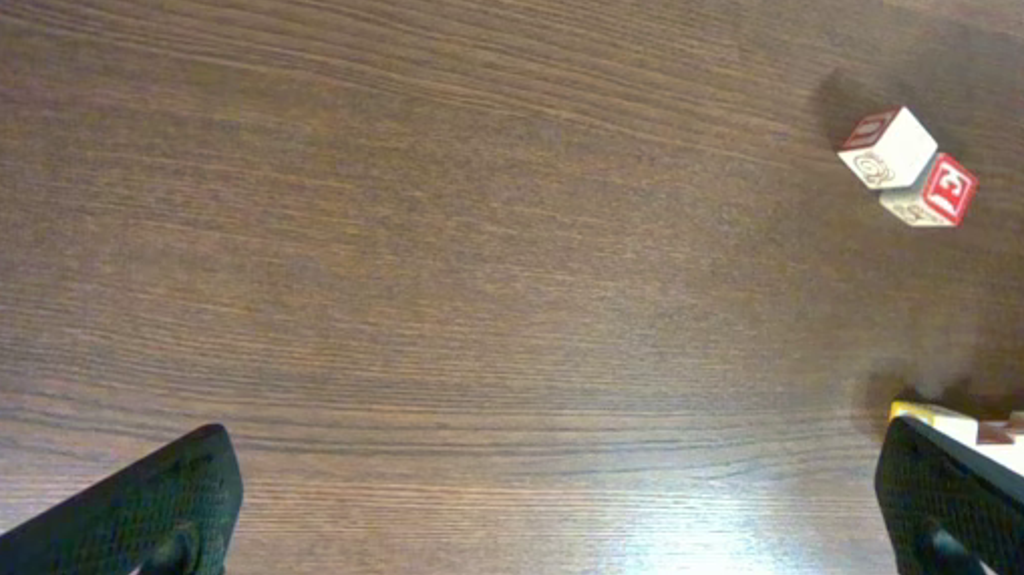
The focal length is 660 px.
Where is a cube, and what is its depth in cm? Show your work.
Position in the image: (890, 145)
Edge pixels: (860, 177), (916, 121)
Size in the image = √((916 - 860)² + (177 - 121)²) = 79 px
True size ≈ 4.0 cm
Distance = focal length · true size / size in the image = 660 · 4.0 / 79 = 33.4 cm
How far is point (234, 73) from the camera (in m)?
0.277
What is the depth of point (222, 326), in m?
0.274
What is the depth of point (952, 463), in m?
0.079
